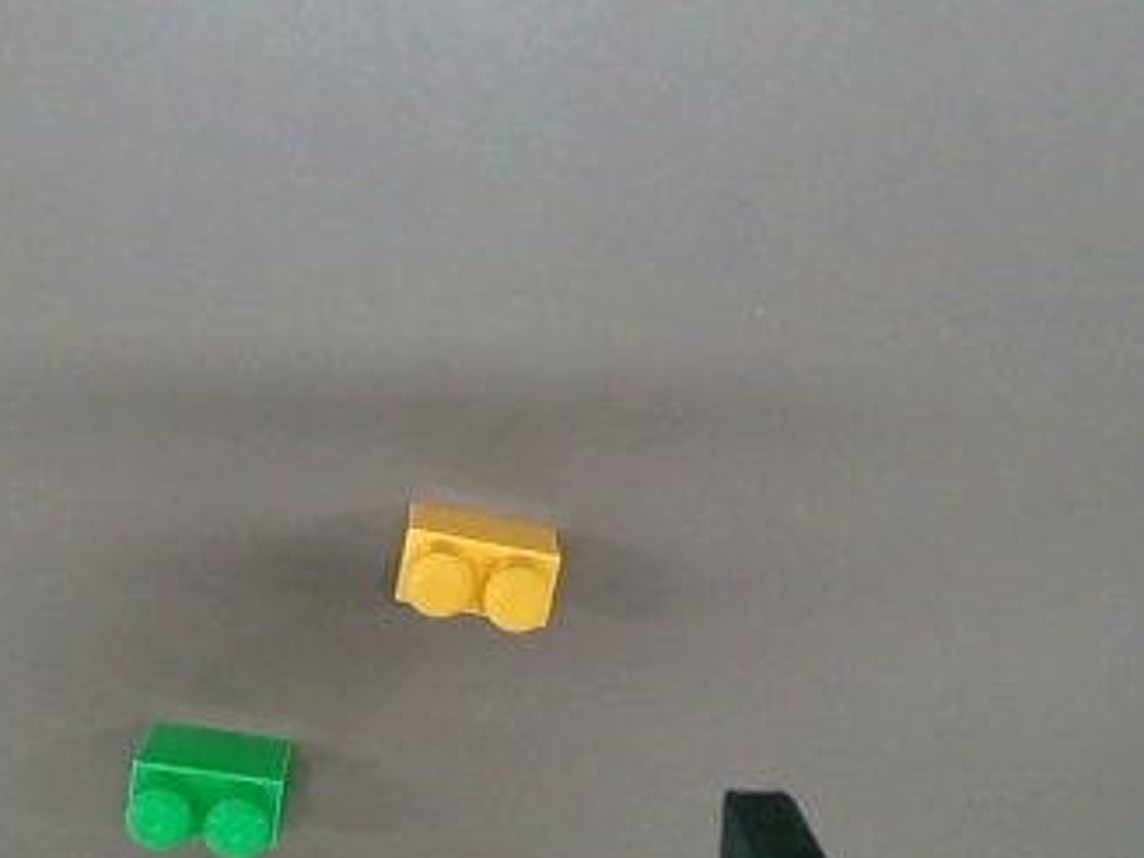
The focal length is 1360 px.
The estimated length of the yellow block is 59mm.
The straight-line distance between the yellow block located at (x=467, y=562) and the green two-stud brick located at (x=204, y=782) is 143mm.
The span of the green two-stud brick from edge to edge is 63mm.
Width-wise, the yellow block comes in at 38mm.
